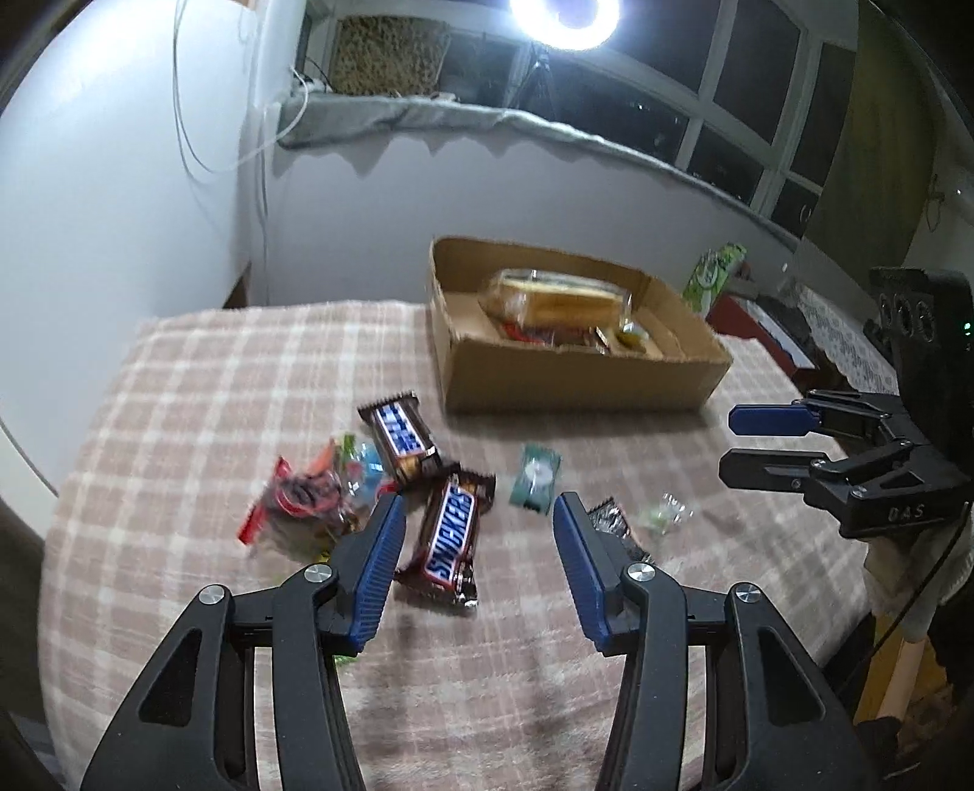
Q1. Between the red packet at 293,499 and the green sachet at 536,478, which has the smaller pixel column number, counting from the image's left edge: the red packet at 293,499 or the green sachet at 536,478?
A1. the red packet

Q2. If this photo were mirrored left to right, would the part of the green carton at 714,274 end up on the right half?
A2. no

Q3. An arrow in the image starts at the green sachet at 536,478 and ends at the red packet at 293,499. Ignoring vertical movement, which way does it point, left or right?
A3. left

